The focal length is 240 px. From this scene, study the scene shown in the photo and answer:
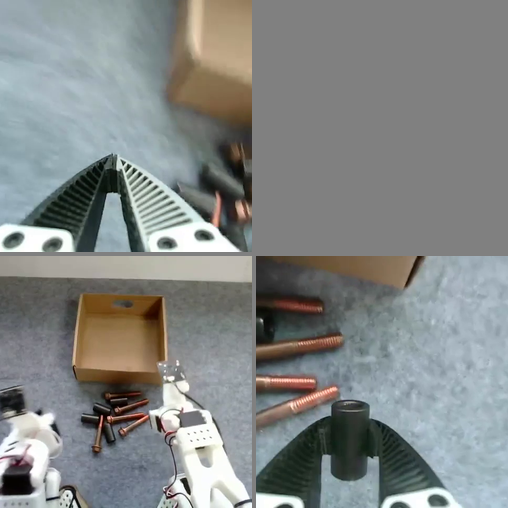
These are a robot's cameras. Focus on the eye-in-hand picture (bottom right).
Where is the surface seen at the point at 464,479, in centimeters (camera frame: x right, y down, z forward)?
(5.5, 6.4, 15.9)

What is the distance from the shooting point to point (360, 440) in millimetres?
113

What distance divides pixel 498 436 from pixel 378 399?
0.083m

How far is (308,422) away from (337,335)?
0.060 meters

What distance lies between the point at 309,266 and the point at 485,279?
0.112 m

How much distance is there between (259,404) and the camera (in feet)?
0.510

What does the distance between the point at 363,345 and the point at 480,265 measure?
0.293ft

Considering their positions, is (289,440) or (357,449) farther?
(289,440)

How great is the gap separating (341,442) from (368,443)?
0.013 metres

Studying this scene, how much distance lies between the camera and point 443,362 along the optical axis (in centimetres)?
15.5

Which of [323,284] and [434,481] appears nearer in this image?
[434,481]

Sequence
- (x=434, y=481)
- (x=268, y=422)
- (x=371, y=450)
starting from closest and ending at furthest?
(x=434, y=481), (x=371, y=450), (x=268, y=422)

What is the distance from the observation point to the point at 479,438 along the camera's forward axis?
0.158 metres

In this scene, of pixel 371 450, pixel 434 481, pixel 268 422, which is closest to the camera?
pixel 434 481

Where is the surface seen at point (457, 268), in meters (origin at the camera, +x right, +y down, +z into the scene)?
(0.048, -0.072, 0.151)

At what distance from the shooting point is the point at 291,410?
0.150 metres

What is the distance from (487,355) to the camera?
155 mm

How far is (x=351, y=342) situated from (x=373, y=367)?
22 millimetres

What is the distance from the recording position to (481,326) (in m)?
0.155

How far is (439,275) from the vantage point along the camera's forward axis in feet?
0.501

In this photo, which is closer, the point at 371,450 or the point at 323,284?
the point at 371,450

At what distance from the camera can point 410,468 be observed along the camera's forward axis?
3.60 inches

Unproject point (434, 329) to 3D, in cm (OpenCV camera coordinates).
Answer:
(3.4, -3.4, 15.4)
